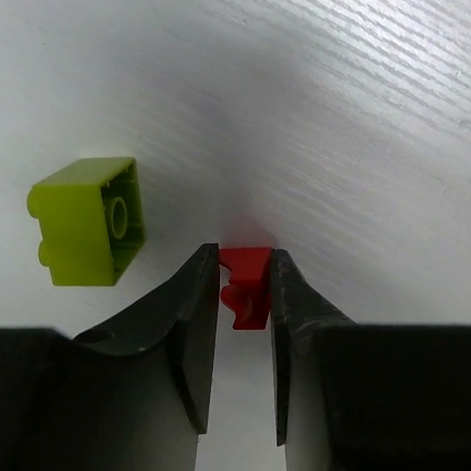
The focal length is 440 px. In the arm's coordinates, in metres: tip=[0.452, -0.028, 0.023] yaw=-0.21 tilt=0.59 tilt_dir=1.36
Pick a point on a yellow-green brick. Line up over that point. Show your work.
Yellow-green brick: pixel (86, 207)
Where the gripper would land: (246, 257)
Offset right in the image: about -0.042 m
Offset up in the image: about 0.026 m
Image right, in the arm's axes = (cos(yaw), sin(yaw)) = (cos(-0.21), sin(-0.21)) = (0.978, -0.208)
Image up, in the arm's axes = (-sin(yaw), cos(yaw)) = (0.208, 0.978)
Move = offset right * image right + offset up * image up = -0.042 * (0.978, -0.208) + 0.026 * (0.208, 0.978) = (-0.036, 0.034) m
New position = tip + move = (0.452, -0.028) + (-0.036, 0.034) = (0.416, 0.006) m
Length of the move = sqrt((-0.036)^2 + 0.034^2) = 0.050 m
Lined up already (within 0.02 m)? 0.050 >= 0.02, so no
